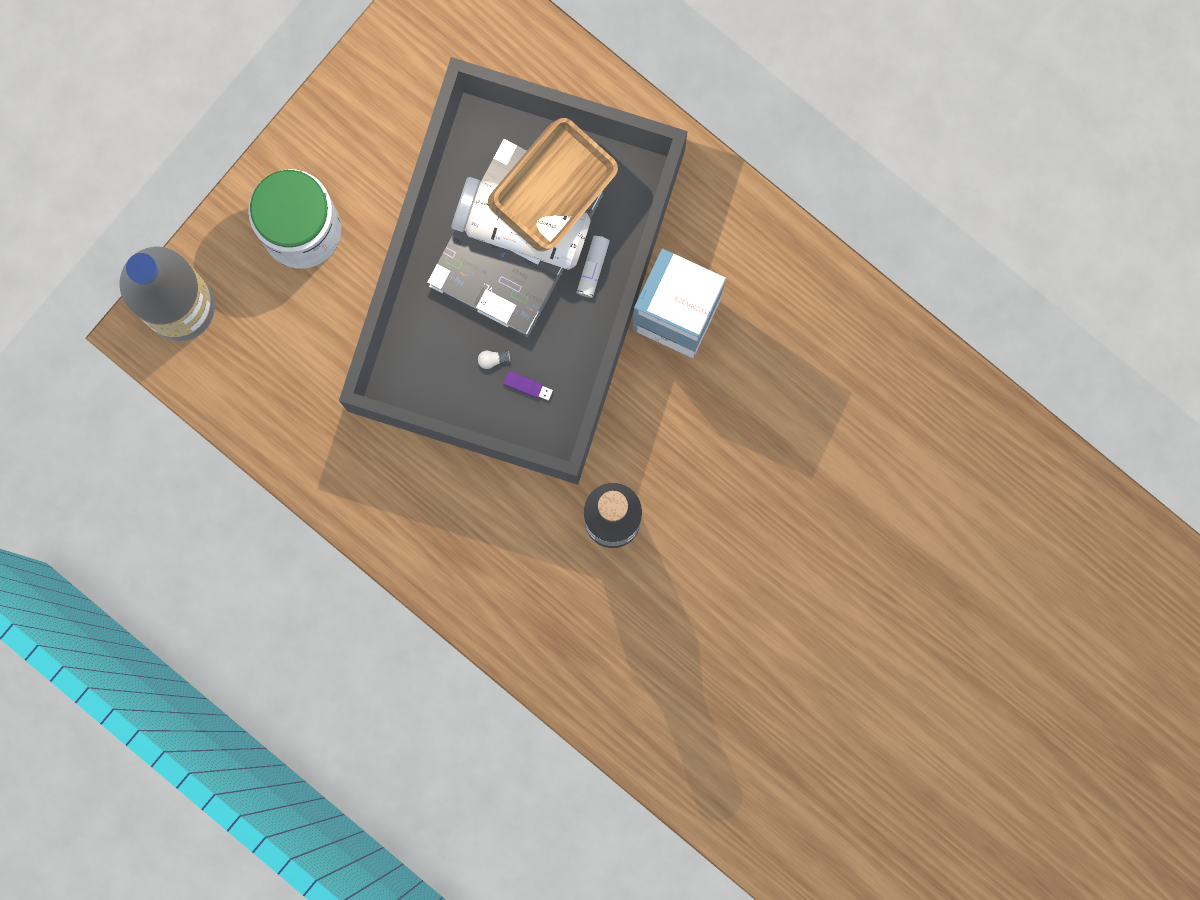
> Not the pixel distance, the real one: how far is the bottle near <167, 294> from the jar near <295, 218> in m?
roughly 0.17 metres
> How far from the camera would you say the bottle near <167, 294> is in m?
roughly 3.41 metres
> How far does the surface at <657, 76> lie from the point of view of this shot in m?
roughly 4.51 metres
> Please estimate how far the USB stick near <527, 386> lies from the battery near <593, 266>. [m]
roughly 0.15 metres
